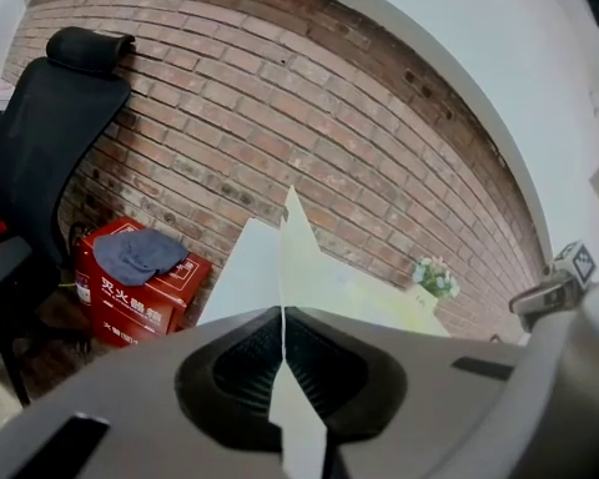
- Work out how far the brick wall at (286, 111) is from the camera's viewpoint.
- Approx. 44.4 cm
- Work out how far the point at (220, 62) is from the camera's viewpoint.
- Approx. 36.1 cm
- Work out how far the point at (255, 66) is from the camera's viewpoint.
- Approx. 38.0 cm
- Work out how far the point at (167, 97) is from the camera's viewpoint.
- Approx. 37.8 cm
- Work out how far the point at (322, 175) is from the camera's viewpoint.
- Approx. 52.7 cm
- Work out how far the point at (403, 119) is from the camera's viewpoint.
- Approx. 47.8 cm
